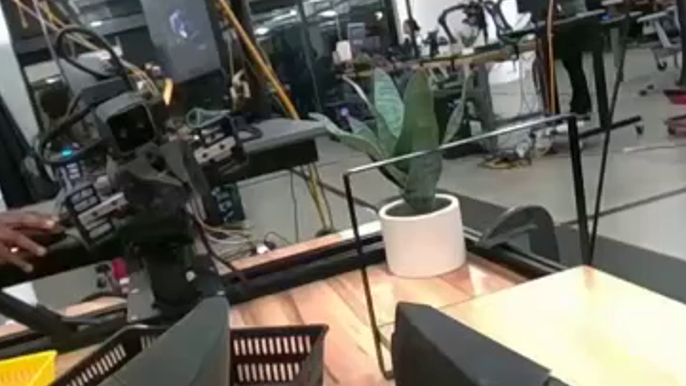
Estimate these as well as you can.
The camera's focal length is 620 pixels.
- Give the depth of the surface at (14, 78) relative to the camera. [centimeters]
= 440.0
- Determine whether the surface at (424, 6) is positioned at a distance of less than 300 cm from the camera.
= no
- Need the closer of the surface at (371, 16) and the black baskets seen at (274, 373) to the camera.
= black baskets seen at (274, 373)
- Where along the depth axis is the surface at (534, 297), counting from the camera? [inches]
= 24.2
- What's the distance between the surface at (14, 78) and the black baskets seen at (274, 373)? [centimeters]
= 466.4
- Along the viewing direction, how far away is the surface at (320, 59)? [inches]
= 194.4
